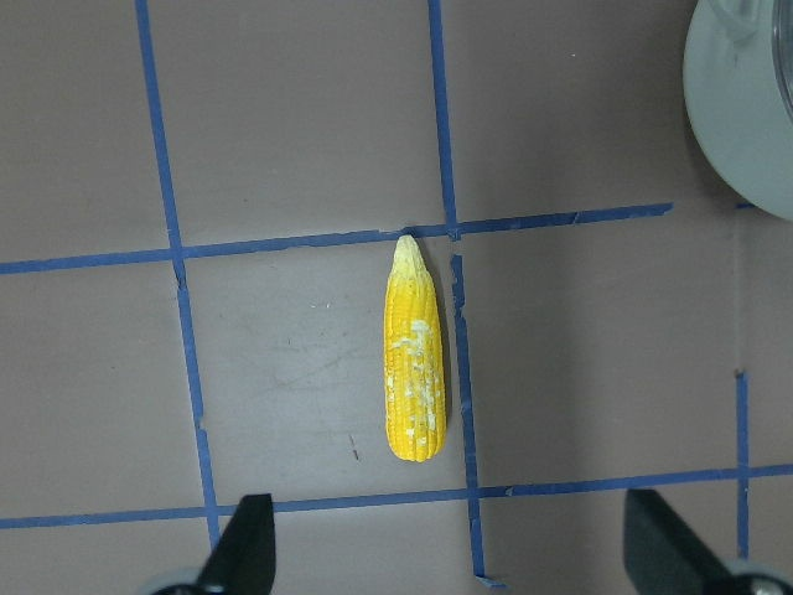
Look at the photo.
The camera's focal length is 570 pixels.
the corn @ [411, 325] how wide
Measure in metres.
about 0.046 m
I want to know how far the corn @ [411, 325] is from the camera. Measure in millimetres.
about 444 mm
